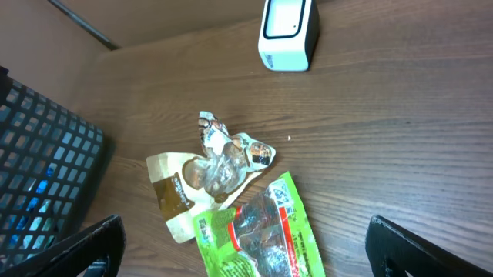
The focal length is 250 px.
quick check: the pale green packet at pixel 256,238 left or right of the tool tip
right
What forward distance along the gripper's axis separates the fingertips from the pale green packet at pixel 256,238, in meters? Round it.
0.17
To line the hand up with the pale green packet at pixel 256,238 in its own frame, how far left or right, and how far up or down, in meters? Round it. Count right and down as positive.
(0.01, 0.19)
